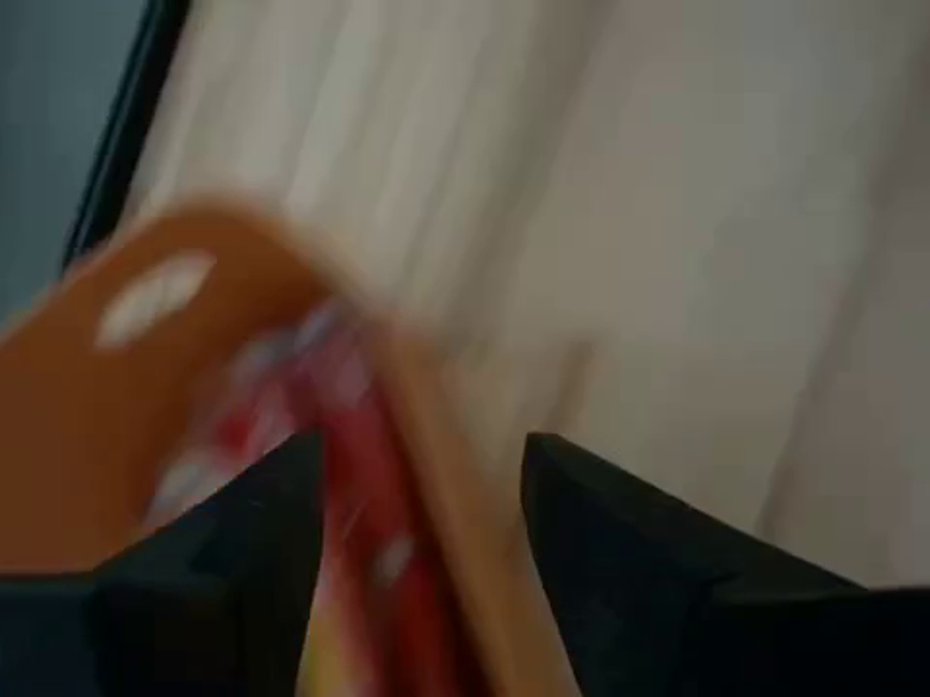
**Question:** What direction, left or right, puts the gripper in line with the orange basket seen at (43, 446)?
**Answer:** left

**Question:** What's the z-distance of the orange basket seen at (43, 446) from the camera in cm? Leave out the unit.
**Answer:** 26.6

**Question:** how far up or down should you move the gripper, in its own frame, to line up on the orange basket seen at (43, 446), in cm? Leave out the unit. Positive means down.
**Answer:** 7.2

